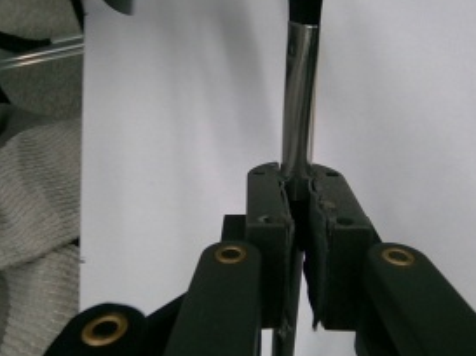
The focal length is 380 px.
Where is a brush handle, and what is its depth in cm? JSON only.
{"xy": [302, 32], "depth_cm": 8.0}
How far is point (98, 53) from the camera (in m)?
0.28
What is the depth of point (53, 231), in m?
0.30
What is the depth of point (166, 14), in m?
0.30
